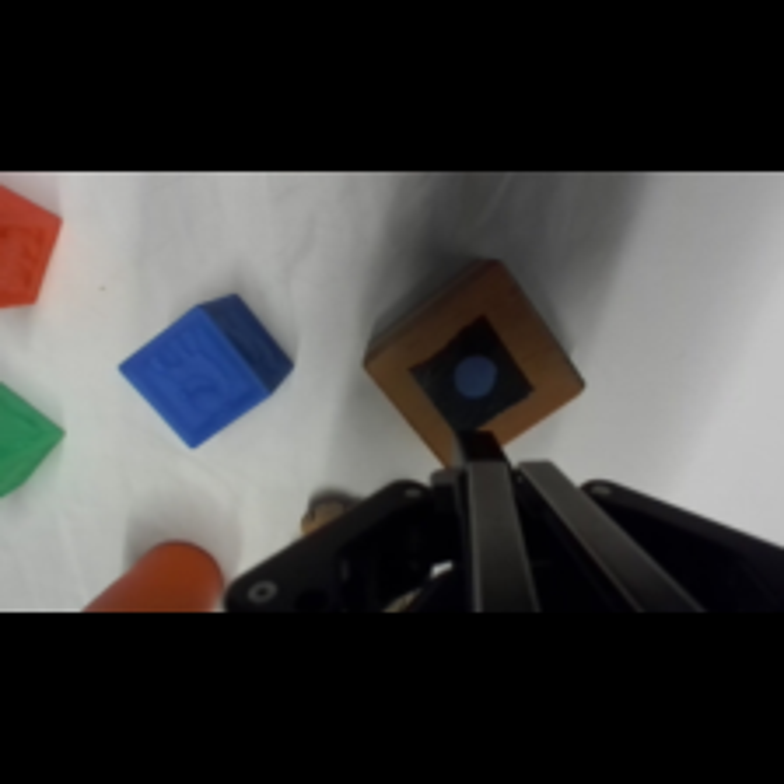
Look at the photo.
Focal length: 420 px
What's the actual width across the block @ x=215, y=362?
0.068 m.
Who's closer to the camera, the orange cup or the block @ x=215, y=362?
The block.
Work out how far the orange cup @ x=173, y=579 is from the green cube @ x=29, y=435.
0.124 m.
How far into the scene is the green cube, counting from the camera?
0.259 m.
